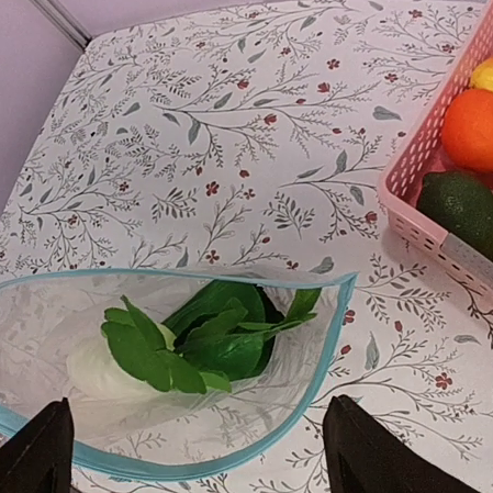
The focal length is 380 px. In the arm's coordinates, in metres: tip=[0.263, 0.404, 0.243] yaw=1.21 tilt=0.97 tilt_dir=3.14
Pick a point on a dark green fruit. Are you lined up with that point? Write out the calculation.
Dark green fruit: at (454, 198)
Going straight down, the gripper lands at: (324, 394)
Offset right in the picture ≈ 0.129 m
Offset up in the picture ≈ 0.123 m
Picture right, in the arm's axes = (cos(yaw), sin(yaw)) = (cos(1.21), sin(1.21)) = (0.353, 0.936)
Picture up, in the arm's axes = (-sin(yaw), cos(yaw)) = (-0.936, 0.353)
Move = offset right × picture right + offset up × picture up = 0.129 × (0.353, 0.936) + 0.123 × (-0.936, 0.353) = (-0.070, 0.164) m
New position = tip + move = (0.263, 0.404) + (-0.070, 0.164) = (0.193, 0.568) m
Distance to move = √((-0.070)² + 0.164²) = 0.178 m
Lined up (within 0.02 m)? 0.178 ≥ 0.02, so no
